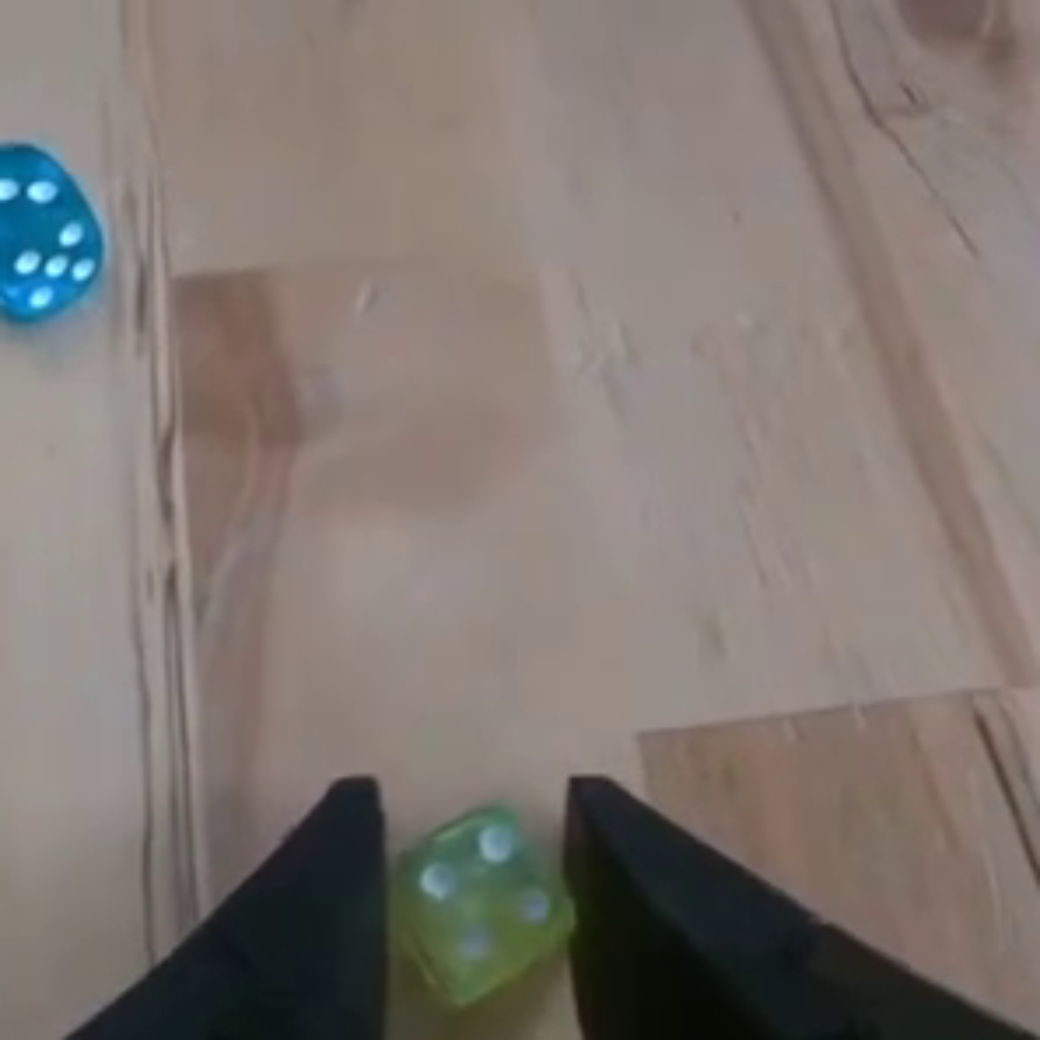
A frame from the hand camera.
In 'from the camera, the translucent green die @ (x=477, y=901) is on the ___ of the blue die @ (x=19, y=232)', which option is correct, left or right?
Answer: right
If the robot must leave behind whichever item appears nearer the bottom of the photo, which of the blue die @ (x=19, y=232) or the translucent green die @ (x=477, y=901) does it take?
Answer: the blue die
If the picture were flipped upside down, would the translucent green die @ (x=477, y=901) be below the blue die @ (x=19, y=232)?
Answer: no
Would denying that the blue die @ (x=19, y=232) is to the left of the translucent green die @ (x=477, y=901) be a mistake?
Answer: yes
